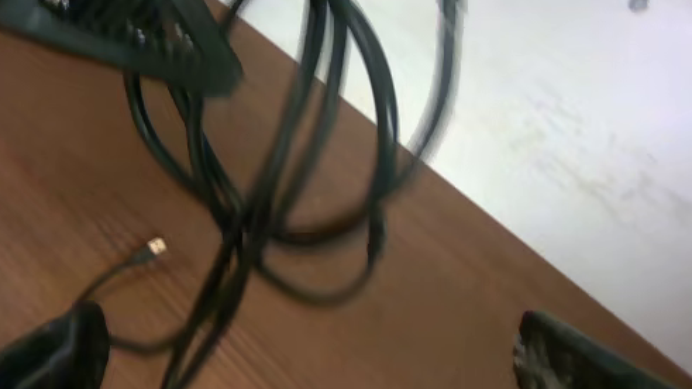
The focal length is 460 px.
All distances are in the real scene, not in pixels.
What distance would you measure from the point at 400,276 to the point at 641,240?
314mm

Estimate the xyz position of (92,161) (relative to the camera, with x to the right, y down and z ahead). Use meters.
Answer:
(-0.285, -0.037, 0.493)

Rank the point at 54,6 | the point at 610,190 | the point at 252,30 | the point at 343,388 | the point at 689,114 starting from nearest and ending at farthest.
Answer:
1. the point at 54,6
2. the point at 343,388
3. the point at 689,114
4. the point at 610,190
5. the point at 252,30

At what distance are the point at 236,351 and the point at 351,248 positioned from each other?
0.190 m

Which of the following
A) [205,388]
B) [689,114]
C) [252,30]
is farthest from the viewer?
[252,30]

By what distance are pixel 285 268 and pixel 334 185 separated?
0.150 metres

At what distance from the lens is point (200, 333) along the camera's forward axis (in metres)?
0.439

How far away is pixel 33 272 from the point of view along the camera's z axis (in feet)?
1.332

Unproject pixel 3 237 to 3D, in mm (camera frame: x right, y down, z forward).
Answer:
(-324, 41, 412)

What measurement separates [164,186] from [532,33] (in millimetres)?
463

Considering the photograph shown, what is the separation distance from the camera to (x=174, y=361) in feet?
1.363

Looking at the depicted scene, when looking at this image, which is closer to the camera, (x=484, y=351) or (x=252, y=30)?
(x=484, y=351)

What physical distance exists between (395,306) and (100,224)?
33.7 cm

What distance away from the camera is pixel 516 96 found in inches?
23.15

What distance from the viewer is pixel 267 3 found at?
709mm

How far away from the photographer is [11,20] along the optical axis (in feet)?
0.437

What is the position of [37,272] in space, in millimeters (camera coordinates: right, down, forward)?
(-286, 73, 408)

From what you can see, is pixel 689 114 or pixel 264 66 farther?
pixel 264 66

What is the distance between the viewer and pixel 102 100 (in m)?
0.544

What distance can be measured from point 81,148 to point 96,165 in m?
0.029

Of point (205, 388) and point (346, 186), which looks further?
point (346, 186)

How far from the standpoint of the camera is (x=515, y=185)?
2.162 ft

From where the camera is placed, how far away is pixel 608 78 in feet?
1.720
